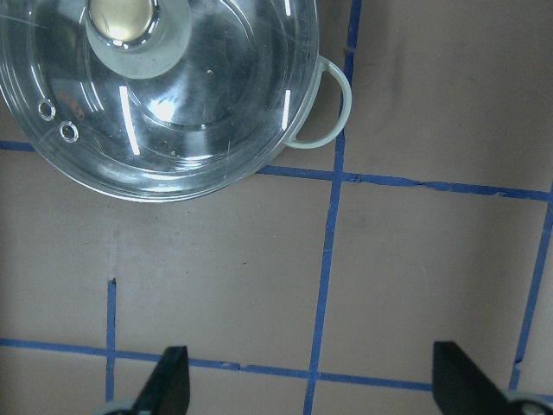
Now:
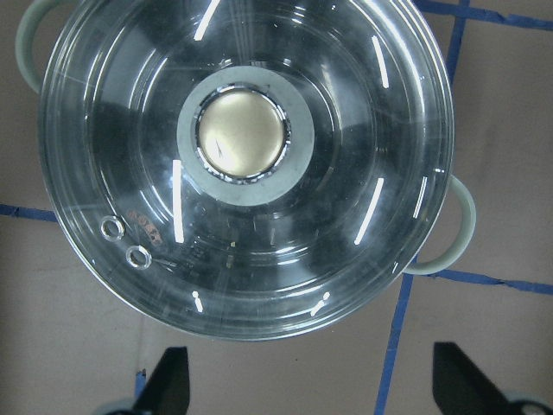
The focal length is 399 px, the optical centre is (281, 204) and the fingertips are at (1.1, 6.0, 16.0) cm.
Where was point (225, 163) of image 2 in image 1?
[111, 31]
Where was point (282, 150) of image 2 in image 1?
[153, 18]
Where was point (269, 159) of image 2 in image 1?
[144, 26]
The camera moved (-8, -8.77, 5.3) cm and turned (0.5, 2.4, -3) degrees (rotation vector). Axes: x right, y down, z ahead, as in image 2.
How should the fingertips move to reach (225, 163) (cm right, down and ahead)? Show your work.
In image 1: (111, 31)
Lens distortion: small
With the camera's turn undone = (111, 31) rotated by (-0.5, -2.4, 3) degrees = (101, 23)
Parallax in y = 23 − 163 = -140 px
Pixels from centre = 23 − 204 = -181 px
Depth = (focal length × move down − pixels from centre × move ahead) / parallax = (399 × (-8.77) − (-181) × 5.3) / (-140) = (-3499.23 − (-959.3)) / (-140) = -2539.93 / (-140) = 18.1 cm
Right of the camera = (x − centre x) × depth / focal length = (225 − 281) × 18.1 / 399 = -2.5 cm
Down from the camera = (y − centre y) × depth / focal length = (163 − 204) × 18.1 / 399 = -1.9 cm
Offset = (right, down, depth) − fingertips = (-2.5, -1.9, 18.1) − (1.1, 6.0, 16.0) = (-3.6, -7.9, 2.1) cm
Between the fingers? no
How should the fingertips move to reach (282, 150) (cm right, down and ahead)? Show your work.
In image 1: (153, 18)
Lens distortion: small
With the camera's turn undone = (153, 18) rotated by (-0.5, -2.4, 3) degrees = (145, 13)
Parallax in x = 145 − 282 = -137 px
Pixels from centre = 145 − 281 = -136 px
Depth = (focal length × move right − pixels from centre × move ahead) / parallax = (399 × (-8) − (-136) × 5.3) / (-137) = (-3192 − (-720.8)) / (-137) = -2471.2 / (-137) = 18.0 cm
Right of the camera = (x − centre x) × depth / focal length = (282 − 281) × 18.0 / 399 = 0.0 cm
Down from the camera = (y − centre y) × depth / focal length = (150 − 204) × 18.0 / 399 = -2.4 cm
Offset = (right, down, depth) − fingertips = (0.0, -2.4, 18.0) − (1.1, 6.0, 16.0) = (-1.1, -8.4, 2.0) cm
Between the fingers? no
